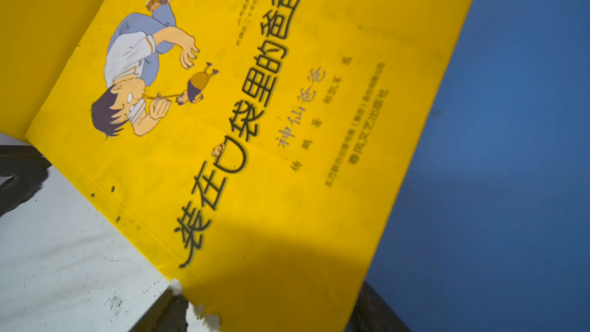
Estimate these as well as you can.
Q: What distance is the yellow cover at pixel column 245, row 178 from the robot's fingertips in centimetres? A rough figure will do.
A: 4
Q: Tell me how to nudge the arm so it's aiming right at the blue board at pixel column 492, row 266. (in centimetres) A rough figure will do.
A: right by 9 / up by 1
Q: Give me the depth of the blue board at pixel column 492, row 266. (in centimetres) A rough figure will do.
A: 9
